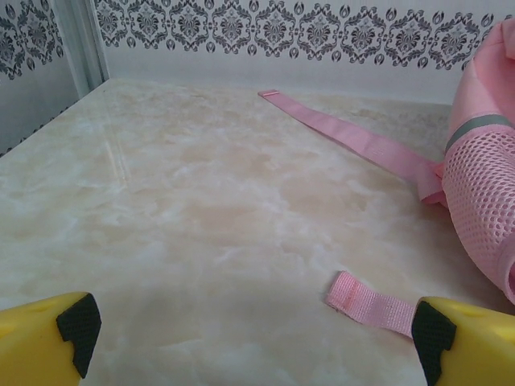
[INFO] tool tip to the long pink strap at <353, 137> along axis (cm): 25.6
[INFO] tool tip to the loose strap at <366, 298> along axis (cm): 7.3
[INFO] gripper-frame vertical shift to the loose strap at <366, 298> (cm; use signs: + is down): 6.6
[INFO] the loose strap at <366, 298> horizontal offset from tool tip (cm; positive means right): 6.7
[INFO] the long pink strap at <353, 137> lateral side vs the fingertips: right
